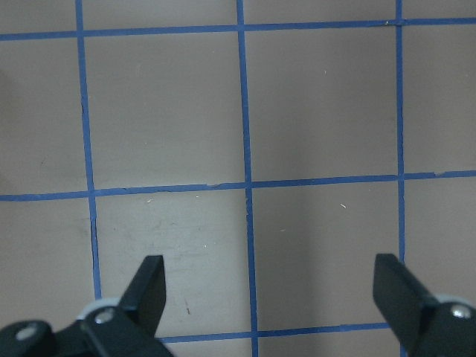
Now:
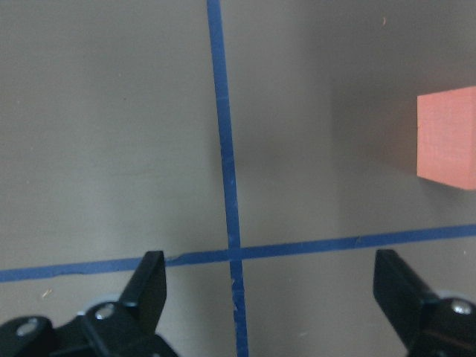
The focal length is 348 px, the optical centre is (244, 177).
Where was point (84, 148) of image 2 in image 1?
[175, 126]
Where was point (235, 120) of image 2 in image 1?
[251, 115]
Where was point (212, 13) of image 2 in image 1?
[242, 63]
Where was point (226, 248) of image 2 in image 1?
[243, 181]
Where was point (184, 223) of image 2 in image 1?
[223, 167]
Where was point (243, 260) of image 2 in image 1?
[253, 189]
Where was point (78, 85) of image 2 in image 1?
[175, 95]
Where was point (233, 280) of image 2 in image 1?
[246, 199]
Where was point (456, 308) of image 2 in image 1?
on the gripper
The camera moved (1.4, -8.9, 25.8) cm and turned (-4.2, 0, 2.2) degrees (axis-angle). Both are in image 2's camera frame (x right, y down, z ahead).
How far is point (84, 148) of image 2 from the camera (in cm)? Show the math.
Match in image 1: (175, 126)
Lens distortion: small
Corrected for the turn = (175, 126) rotated by (4.2, 0, -2.2) degrees = (172, 102)
Parallax in x = 172 − 84 = 88 px
Pixels from centre = 172 − 244 = -72 px
Depth = (focal length × move right − pixels from centre × move ahead) / parallax = (348 × 1.4 − (-72) × 25.8) / 88 = (487.2 − (-1857.6)) / 88 = 2344.8 / 88 = 26.6 cm
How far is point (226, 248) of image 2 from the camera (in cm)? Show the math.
Match in image 1: (243, 181)
Lens distortion: small
Corrected for the turn = (243, 181) rotated by (4.2, 0, -2.2) degrees = (243, 156)
Parallax in y = 156 − 248 = -92 px
Pixels from centre = 156 − 177 = -21 px
Depth = (focal length × move down − pixels from centre × move ahead) / parallax = (348 × (-8.9) − (-21) × 25.8) / (-92) = (-3097.2 − (-541.8)) / (-92) = -2555.4 / (-92) = 27.8 cm
